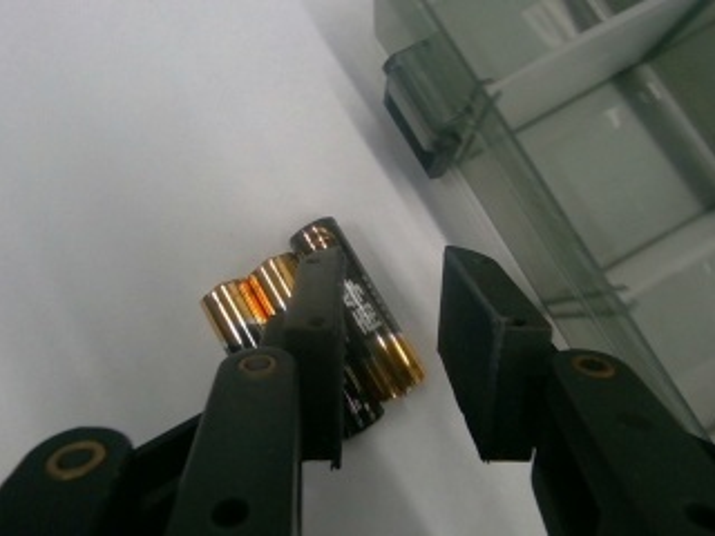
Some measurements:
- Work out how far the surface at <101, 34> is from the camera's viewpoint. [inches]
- ~5.9 in.
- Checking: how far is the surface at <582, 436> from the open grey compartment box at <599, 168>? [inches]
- ~4.0 in.
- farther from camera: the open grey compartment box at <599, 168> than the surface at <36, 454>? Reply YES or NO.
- YES.
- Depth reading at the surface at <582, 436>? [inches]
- ~2.3 in.
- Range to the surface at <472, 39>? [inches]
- ~5.6 in.
